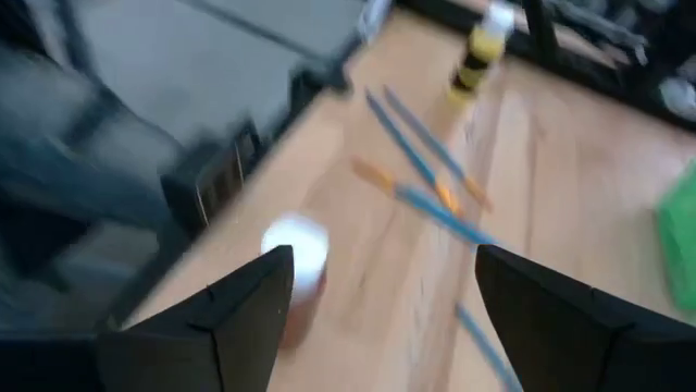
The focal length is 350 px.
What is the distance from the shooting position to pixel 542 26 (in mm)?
468

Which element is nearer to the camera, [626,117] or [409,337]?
[409,337]

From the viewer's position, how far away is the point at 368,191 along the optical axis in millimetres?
299

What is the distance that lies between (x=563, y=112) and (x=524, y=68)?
0.308 feet

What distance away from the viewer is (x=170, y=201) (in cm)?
22.4

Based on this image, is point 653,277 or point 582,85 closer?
point 653,277

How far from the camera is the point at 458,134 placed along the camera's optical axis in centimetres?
37.2

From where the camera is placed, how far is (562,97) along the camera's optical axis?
466 millimetres

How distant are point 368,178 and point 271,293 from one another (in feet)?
0.753

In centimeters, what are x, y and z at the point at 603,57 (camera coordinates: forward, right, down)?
(52.3, 37.9, -21.1)

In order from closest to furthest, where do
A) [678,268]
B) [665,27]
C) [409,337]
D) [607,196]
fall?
1. [409,337]
2. [678,268]
3. [607,196]
4. [665,27]

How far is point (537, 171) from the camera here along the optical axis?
14.29 inches

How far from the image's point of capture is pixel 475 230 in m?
0.298

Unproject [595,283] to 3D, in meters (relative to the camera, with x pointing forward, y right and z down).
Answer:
(0.290, 0.204, 0.071)

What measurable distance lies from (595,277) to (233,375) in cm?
32.5

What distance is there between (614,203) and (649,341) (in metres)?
0.381

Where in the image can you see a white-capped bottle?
(296, 252)

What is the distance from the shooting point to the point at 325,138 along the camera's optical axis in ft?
1.070
